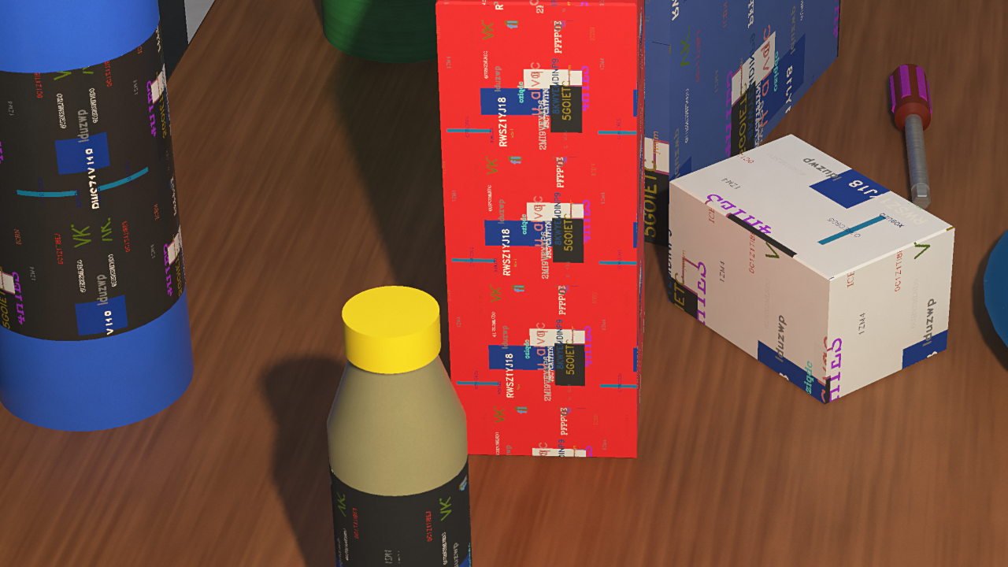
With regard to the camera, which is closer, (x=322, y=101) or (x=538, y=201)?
(x=538, y=201)

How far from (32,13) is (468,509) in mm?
230

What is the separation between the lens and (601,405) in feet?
3.311

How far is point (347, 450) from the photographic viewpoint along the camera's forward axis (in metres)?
0.867

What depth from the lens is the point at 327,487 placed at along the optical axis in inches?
39.77

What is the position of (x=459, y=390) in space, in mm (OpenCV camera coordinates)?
(-16, 39, 1010)

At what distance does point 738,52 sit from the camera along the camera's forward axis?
1171mm

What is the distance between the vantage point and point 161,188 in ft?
3.337

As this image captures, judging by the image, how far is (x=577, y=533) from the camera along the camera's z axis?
983 mm

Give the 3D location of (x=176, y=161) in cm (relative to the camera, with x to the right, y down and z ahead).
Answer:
(-14.3, -5.3, 122.2)

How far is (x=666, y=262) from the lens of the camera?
1.139 metres

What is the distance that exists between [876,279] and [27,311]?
12.27 inches

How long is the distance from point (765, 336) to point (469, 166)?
16.3 cm

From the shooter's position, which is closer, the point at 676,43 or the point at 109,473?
the point at 109,473

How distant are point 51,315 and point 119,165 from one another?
0.213ft

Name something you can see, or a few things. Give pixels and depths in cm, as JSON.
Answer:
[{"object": "bottle", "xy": [398, 439], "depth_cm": 86.1}]

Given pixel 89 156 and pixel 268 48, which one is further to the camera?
pixel 268 48

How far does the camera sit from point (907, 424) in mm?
1036
